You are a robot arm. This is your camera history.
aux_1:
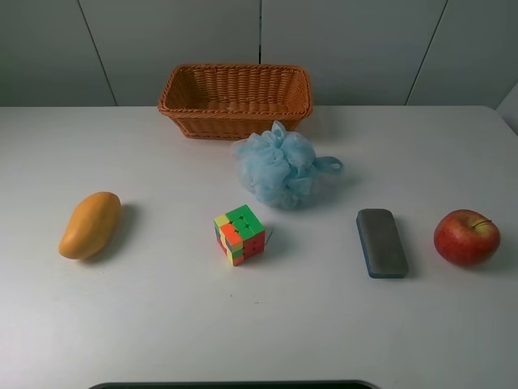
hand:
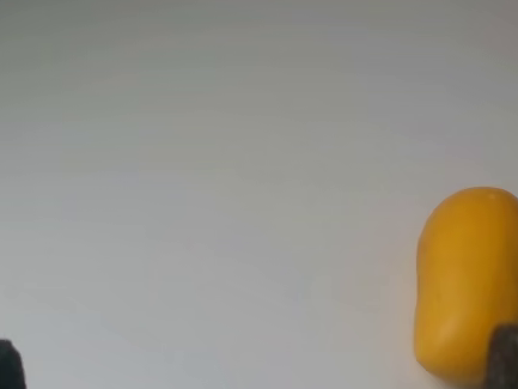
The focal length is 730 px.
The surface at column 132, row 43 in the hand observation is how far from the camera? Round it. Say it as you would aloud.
Fifty-three centimetres.
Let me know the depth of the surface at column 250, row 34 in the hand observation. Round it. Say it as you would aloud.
Fifty-five centimetres.
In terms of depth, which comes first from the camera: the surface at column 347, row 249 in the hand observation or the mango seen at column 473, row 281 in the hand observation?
The mango seen at column 473, row 281 in the hand observation.
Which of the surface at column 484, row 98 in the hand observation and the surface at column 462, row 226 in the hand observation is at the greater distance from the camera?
The surface at column 484, row 98 in the hand observation.
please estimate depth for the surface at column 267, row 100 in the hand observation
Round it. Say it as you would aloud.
Fifty centimetres.
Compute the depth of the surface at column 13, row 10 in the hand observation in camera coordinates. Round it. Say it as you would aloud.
Fifty-five centimetres.
